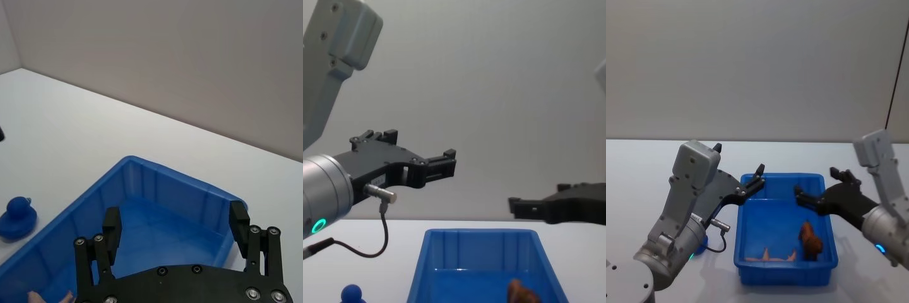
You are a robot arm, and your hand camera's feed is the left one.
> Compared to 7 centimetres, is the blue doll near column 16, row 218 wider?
No.
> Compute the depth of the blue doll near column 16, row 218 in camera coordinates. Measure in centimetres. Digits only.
33.0
